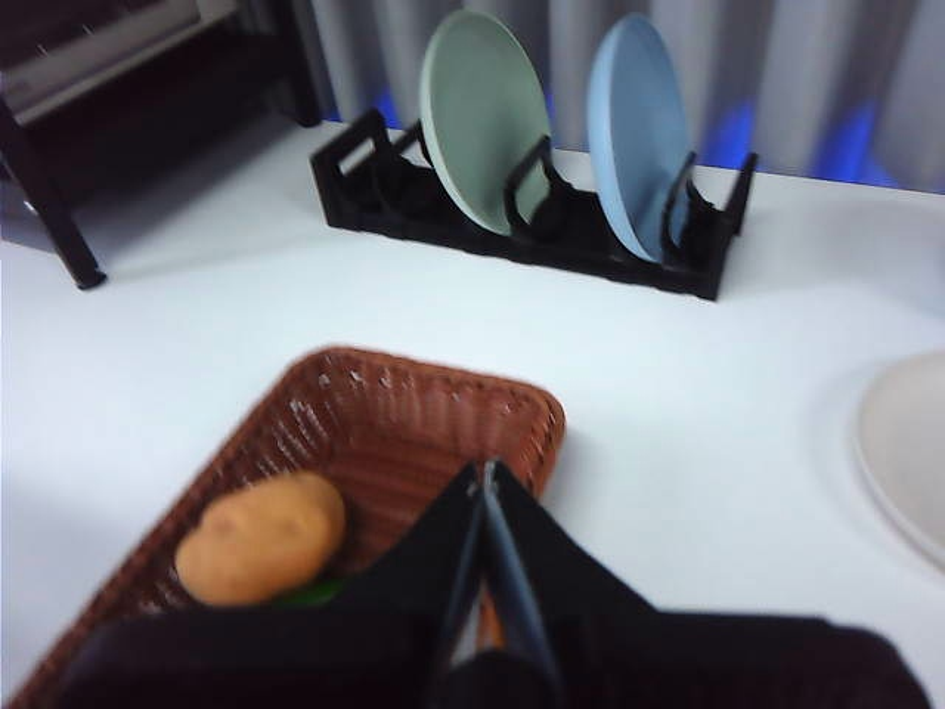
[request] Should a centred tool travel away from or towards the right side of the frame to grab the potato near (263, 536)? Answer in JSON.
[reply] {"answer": "away from"}
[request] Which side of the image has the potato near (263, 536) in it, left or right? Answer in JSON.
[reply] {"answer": "left"}
